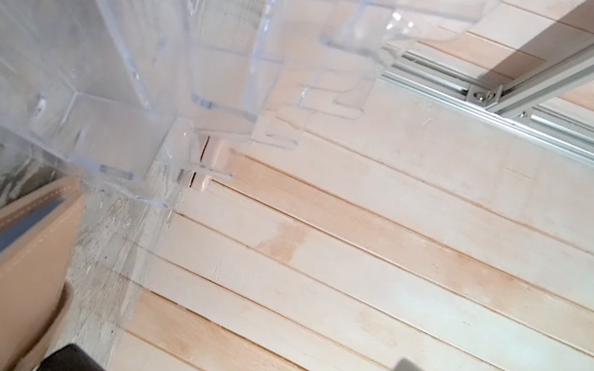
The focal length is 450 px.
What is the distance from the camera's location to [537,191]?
0.793 meters

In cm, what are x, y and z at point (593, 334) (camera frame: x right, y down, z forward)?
(38.8, 19.0, 78.7)

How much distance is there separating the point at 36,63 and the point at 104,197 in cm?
11.9

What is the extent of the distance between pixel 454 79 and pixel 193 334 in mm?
526

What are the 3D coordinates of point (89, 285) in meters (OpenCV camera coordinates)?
(-0.121, 0.057, 0.245)

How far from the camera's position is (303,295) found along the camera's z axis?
70.1 cm

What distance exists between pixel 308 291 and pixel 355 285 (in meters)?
0.069

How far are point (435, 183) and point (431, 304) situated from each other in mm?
166

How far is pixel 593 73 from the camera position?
23.75 inches

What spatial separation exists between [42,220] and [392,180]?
66.3cm

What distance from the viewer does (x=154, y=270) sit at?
0.649 m

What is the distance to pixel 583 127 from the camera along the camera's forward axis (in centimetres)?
77.9

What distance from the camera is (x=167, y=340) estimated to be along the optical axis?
2.126ft

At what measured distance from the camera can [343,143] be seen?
737 mm

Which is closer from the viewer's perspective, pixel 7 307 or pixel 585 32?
pixel 7 307

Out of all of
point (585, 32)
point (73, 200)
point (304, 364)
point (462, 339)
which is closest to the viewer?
point (73, 200)

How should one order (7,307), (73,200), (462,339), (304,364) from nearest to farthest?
(7,307)
(73,200)
(304,364)
(462,339)

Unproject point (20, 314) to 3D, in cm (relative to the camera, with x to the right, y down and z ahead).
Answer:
(-8.0, 3.6, 11.6)

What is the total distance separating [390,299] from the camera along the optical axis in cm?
73.0

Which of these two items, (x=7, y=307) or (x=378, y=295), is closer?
(x=7, y=307)

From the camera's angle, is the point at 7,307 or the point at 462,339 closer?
the point at 7,307

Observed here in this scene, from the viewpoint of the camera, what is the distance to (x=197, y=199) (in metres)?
0.678

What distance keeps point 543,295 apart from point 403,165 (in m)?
0.252
